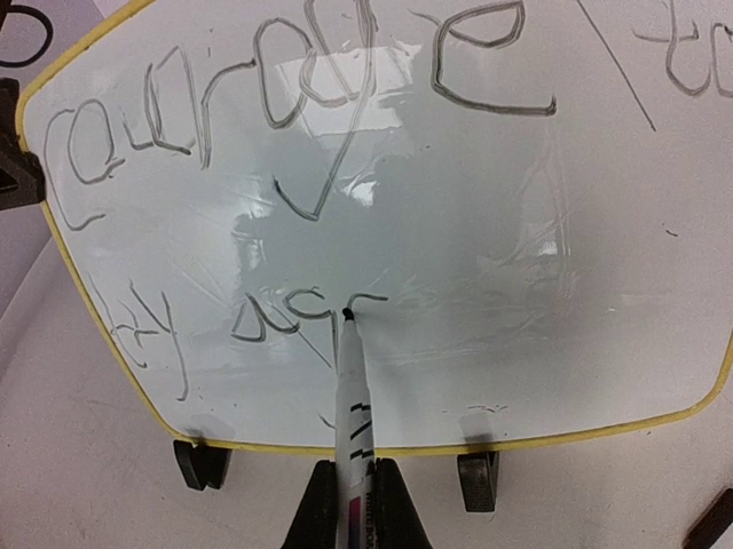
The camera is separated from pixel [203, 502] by 20.3 cm.
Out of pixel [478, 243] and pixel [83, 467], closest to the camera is pixel [478, 243].
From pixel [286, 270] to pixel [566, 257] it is 9.4 cm.
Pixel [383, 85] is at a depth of 10.3 cm.
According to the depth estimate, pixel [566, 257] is 11.4 cm from the camera.
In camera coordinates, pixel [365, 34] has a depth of 9.7 cm.
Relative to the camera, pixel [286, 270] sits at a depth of 13.7 cm.
